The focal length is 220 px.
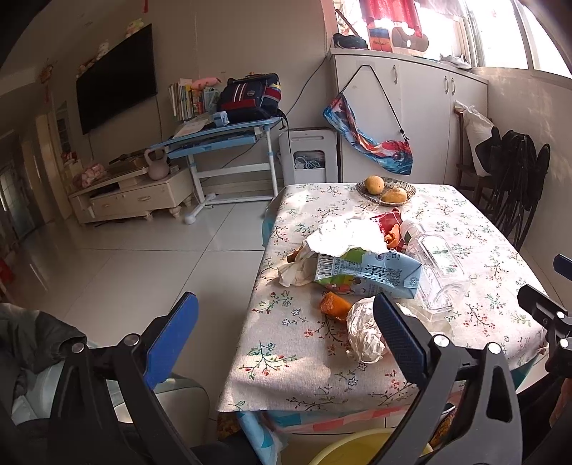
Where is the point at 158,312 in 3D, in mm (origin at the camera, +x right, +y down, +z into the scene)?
(-533, 339, 782)

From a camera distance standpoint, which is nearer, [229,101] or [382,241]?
[382,241]

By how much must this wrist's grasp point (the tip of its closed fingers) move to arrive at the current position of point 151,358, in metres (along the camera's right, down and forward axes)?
(-0.047, 0.010, -0.072)

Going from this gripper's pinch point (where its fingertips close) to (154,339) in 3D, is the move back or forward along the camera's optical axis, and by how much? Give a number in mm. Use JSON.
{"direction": "back", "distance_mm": 65}

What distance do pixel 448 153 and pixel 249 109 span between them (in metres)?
1.317

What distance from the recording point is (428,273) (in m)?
0.208

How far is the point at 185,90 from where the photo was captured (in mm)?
1159

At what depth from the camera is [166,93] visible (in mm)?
1310

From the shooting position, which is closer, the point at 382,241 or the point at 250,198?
the point at 382,241

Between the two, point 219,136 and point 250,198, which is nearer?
point 219,136

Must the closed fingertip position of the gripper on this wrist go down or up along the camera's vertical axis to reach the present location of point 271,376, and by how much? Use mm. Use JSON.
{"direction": "down", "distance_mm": 104}

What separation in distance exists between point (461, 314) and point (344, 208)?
314mm

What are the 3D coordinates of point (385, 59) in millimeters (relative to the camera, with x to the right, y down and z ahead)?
(592, -1014, 891)

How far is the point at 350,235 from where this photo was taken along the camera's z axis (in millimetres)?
260

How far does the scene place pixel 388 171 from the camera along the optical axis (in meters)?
1.270

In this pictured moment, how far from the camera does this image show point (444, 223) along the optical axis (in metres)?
0.365

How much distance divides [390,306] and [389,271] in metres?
0.151

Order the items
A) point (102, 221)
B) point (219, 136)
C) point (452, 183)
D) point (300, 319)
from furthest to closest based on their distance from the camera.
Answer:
point (102, 221) > point (452, 183) > point (219, 136) > point (300, 319)

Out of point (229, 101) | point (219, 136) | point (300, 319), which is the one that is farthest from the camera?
point (219, 136)

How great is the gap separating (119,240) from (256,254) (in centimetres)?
116.2

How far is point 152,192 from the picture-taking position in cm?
138.0

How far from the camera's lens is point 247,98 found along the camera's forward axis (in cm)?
96.4

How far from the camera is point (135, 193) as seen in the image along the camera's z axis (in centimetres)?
140.1

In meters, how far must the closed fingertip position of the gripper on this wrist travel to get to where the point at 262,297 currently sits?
0.151

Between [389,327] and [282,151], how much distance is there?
1342mm

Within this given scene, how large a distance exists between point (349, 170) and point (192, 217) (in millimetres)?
1078

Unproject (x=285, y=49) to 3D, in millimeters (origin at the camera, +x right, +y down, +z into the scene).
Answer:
(6, -1230, 1110)
